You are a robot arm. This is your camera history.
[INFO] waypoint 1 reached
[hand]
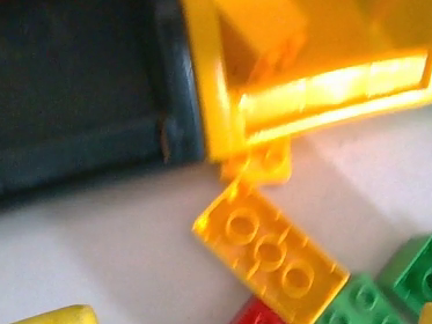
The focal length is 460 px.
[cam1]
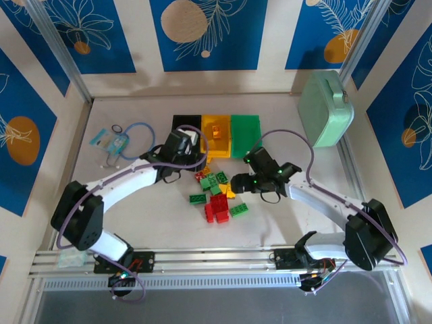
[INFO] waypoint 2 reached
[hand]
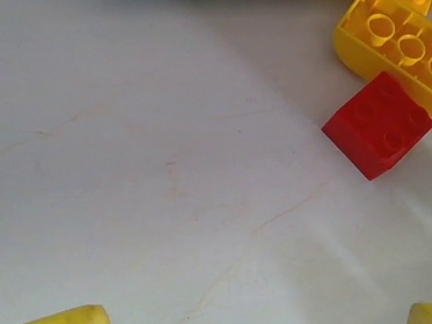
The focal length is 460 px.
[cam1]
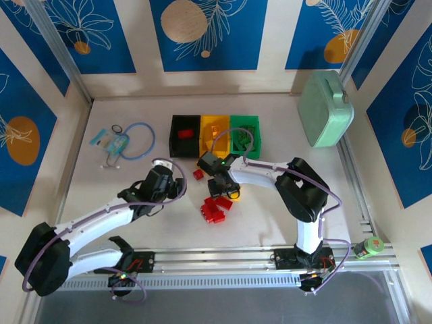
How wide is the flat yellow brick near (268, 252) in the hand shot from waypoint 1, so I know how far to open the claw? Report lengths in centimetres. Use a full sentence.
Side to side, the width of the flat yellow brick near (268, 252) in the hand shot from waypoint 1 is about 3.2 cm.
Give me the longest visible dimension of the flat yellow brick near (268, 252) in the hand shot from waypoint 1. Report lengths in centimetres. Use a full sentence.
The span of the flat yellow brick near (268, 252) in the hand shot from waypoint 1 along its longest direction is 6.4 cm.
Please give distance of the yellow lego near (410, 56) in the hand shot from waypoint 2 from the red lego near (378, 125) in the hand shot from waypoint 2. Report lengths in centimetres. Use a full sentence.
The distance separating the yellow lego near (410, 56) in the hand shot from waypoint 2 and the red lego near (378, 125) in the hand shot from waypoint 2 is roughly 3.9 cm.
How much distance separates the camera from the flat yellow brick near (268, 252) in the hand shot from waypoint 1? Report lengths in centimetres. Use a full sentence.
Seen from the camera, the flat yellow brick near (268, 252) in the hand shot from waypoint 1 lies at a depth of 19.3 cm.
